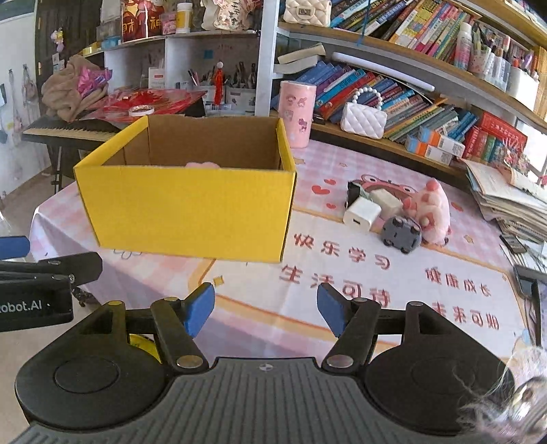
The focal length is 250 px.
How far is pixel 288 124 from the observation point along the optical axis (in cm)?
59.2

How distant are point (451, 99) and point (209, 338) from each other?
2.900 feet

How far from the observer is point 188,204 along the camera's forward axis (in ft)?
0.83

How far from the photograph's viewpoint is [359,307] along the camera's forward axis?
8.9 centimetres

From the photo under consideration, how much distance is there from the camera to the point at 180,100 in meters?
0.72

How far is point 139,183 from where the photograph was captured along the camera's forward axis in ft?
0.77

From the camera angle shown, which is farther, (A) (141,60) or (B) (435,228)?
(A) (141,60)

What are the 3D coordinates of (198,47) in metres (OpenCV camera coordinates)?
(-0.284, -0.777, 0.882)

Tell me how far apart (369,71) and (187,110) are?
566 millimetres

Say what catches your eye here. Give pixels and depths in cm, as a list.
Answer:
- black adapter (352, 190): 40.0 cm
- white quilted purse (364, 120): 63.4 cm
- pink plush pig (432, 208): 34.3 cm
- open yellow cardboard box (191, 208): 25.5 cm
- pink cup (296, 112): 56.8 cm
- bookshelf (410, 85): 57.6 cm

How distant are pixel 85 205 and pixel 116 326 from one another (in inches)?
10.02

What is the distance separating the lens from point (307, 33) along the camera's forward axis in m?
0.62

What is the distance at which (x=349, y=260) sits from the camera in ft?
1.06

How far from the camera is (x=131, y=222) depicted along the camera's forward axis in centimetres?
26.7

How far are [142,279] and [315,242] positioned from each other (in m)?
0.23

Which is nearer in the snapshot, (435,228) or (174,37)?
(435,228)

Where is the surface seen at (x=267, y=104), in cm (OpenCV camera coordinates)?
(0.9, -36.4, 70.2)

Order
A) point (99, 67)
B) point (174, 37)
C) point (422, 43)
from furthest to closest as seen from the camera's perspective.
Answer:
point (99, 67)
point (174, 37)
point (422, 43)
